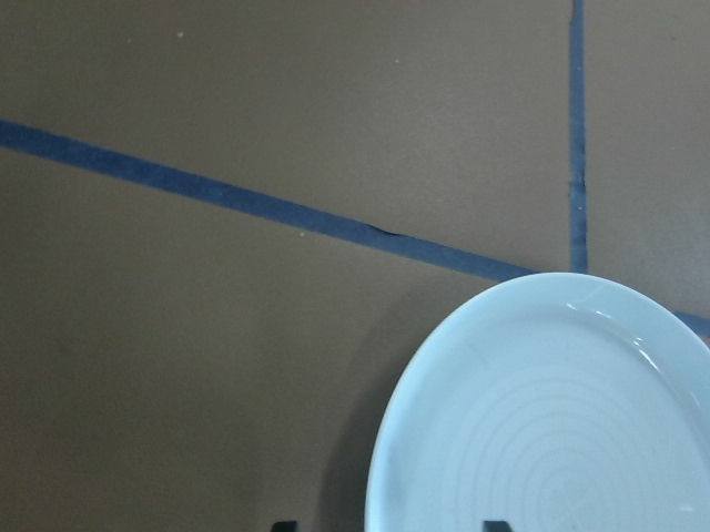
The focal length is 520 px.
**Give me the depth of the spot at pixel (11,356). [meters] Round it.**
0.16

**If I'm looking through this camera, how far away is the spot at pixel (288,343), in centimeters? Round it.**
19

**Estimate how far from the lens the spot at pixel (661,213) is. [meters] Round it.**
0.27

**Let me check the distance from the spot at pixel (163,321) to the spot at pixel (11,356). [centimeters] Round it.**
5

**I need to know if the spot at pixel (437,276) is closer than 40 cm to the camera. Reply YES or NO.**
YES.

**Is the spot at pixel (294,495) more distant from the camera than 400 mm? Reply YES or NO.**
NO.

